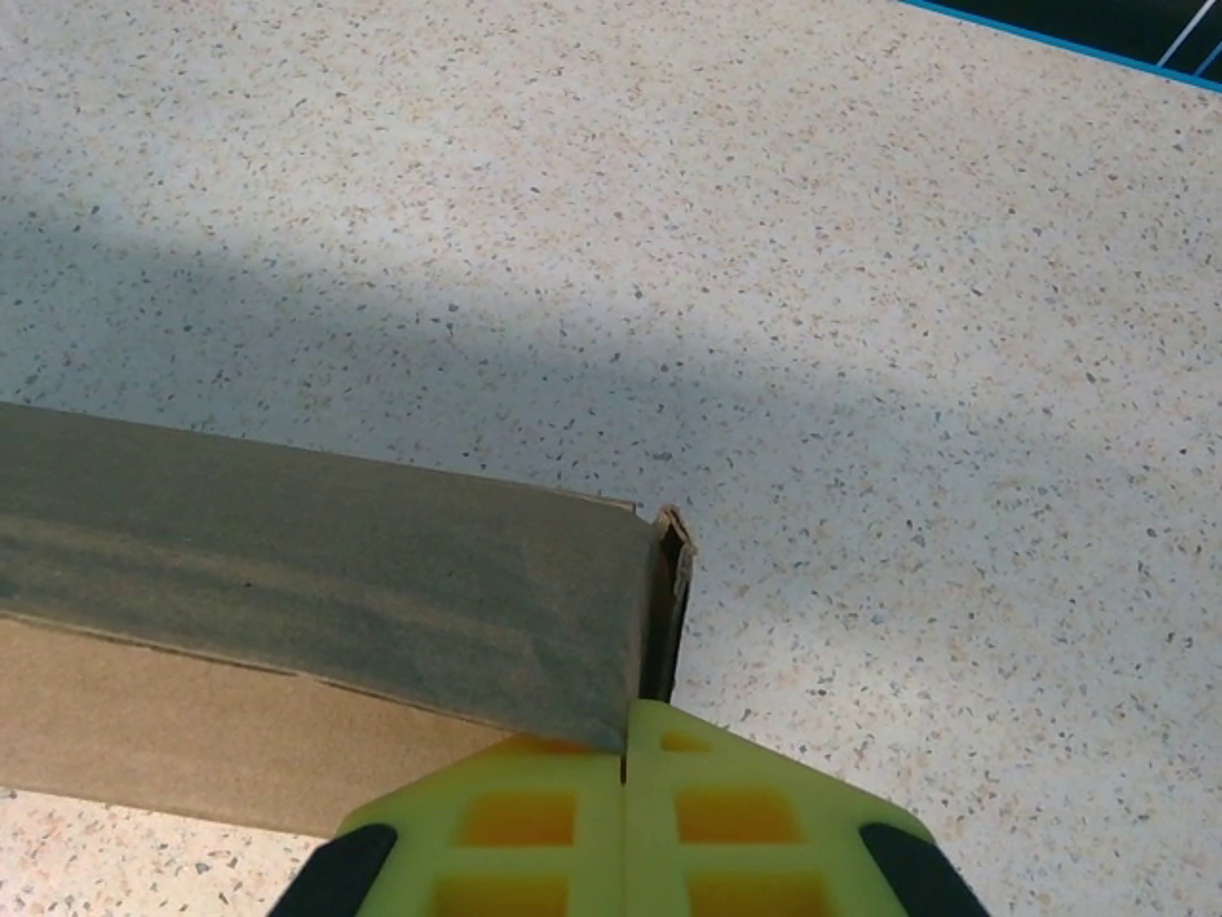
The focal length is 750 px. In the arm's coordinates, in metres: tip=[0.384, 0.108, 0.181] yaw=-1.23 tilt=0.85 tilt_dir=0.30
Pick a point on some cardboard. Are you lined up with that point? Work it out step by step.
Cardboard: at (256, 635)
Where the gripper would land if lowered vertically: (605, 762)
Gap right in the picture ≈ -0.043 m
Gap up in the picture ≈ 0.012 m
Picture right, in the arm's axes = (cos(yaw), sin(yaw)) = (cos(-1.23), sin(-1.23)) = (0.334, -0.942)
Picture up, in the arm's axes = (-sin(yaw), cos(yaw)) = (0.942, 0.334)
Move = gap right × picture right + gap up × picture up = -0.043 × (0.334, -0.942) + 0.012 × (0.942, 0.334) = (-0.003, 0.045) m
New position = tip + move = (0.384, 0.108) + (-0.003, 0.045) = (0.381, 0.153) m
Distance to move = √((-0.003)² + 0.045²) = 0.045 m
Lined up (within 0.02 m)? 0.045 ≥ 0.02, so no
